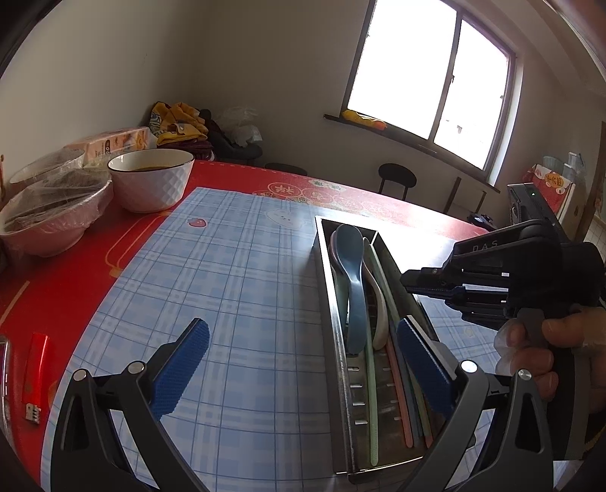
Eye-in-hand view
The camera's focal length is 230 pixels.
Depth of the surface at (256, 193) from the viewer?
0.433 meters.
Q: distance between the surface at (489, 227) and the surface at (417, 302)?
Approximately 1.443 meters.
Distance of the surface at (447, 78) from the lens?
That's 1.043 meters.
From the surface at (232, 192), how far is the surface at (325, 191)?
0.227 meters or so.
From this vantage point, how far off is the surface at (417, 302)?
About 0.196 meters.
